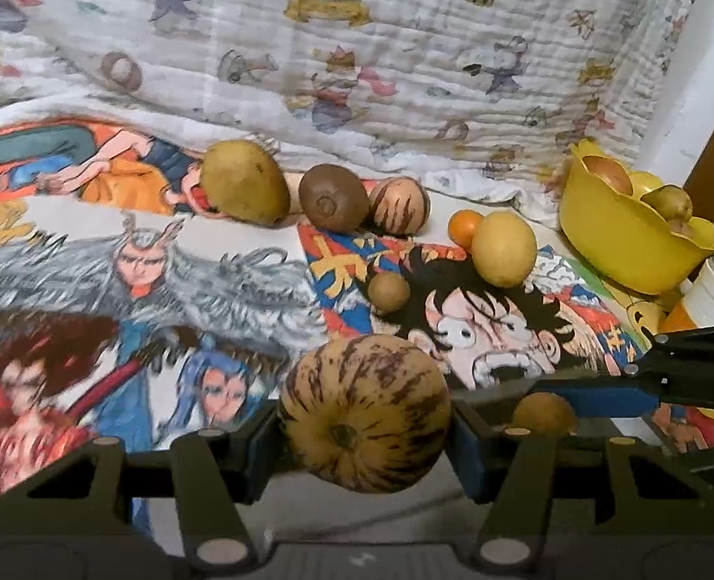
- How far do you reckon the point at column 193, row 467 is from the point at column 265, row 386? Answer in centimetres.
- 14.4 cm
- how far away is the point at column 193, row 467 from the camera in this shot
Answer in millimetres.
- 87 mm
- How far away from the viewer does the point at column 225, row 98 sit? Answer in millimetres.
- 361 mm
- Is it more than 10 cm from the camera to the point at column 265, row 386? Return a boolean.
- true
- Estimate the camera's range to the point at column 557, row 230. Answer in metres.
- 0.528 m
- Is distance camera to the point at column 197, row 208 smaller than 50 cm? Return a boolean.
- true
